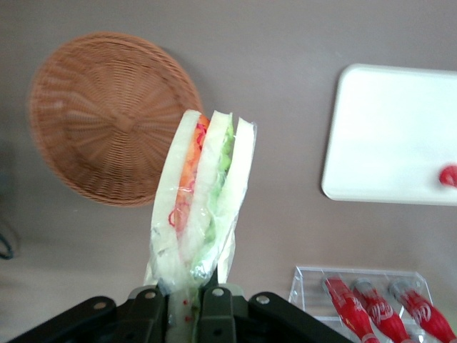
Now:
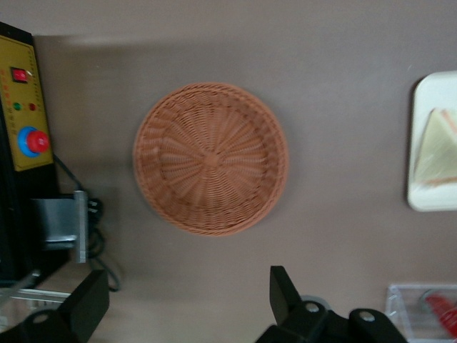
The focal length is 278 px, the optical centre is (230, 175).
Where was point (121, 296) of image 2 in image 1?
[14, 264]
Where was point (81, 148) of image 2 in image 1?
out of view
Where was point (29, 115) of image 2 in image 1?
out of view
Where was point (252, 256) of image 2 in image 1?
hidden
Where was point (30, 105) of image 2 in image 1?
out of view
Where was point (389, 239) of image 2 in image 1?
[301, 223]
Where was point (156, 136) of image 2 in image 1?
[59, 88]
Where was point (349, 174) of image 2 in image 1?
[269, 155]
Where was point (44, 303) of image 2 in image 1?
out of view
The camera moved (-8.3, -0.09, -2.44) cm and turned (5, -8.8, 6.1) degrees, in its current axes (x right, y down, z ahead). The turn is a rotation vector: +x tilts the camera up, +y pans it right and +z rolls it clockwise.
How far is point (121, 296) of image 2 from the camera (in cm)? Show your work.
Match in image 1: (14, 264)
Lens distortion: small
Corrected for the turn = (14, 264) rotated by (-5, 8.8, -6.1) degrees = (81, 301)
Shift in x = 81 - 121 = -40 px
Pixels from centre = 81 - 230 = -149 px
Depth = (focal length × move right - pixels from centre × move ahead) / shift = (278 × (-8.3) - (-149) × (-2.44)) / (-40) = (-2307.4 - 363.56) / (-40) = -2670.96 / (-40) = 66.8 cm
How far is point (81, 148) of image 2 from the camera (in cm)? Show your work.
Match in image 1: out of view, so can't triangulate
Estimated depth ≈ 59.2 cm
